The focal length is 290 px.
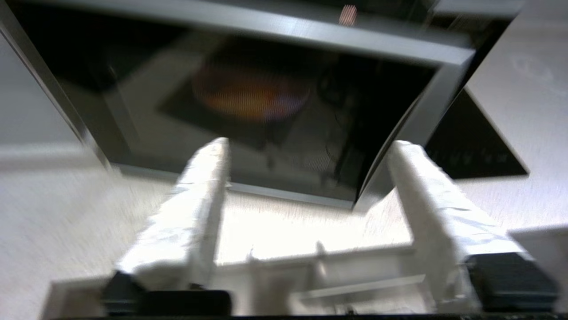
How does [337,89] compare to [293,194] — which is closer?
[337,89]

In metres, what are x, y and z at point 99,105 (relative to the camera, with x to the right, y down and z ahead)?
(-0.220, -0.070, 0.347)

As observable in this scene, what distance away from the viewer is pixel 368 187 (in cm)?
39.2

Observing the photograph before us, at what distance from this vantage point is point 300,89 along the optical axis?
0.937 feet

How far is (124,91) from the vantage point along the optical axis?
323 mm

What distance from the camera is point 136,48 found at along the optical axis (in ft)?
0.908

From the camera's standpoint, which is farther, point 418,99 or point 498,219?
point 498,219

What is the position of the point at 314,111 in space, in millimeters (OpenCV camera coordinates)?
(34, -54, 305)

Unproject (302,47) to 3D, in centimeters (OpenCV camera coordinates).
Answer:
(1.7, -10.0, 24.8)

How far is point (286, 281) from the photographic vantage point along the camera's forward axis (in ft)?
1.262

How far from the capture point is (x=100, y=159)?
44.5 centimetres

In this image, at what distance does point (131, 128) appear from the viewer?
37.3 centimetres

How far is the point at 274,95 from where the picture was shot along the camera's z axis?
0.975 feet

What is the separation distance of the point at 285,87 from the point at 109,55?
17.8 centimetres

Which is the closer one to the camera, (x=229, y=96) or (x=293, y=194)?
(x=229, y=96)

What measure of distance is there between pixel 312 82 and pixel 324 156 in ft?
0.365

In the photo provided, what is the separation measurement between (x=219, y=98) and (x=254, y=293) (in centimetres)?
24.8

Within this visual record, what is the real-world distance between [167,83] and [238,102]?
0.250 feet

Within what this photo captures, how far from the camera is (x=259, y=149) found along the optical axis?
0.369 metres

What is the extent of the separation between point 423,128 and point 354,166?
9.9 cm

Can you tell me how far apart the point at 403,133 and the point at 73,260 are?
0.431 meters
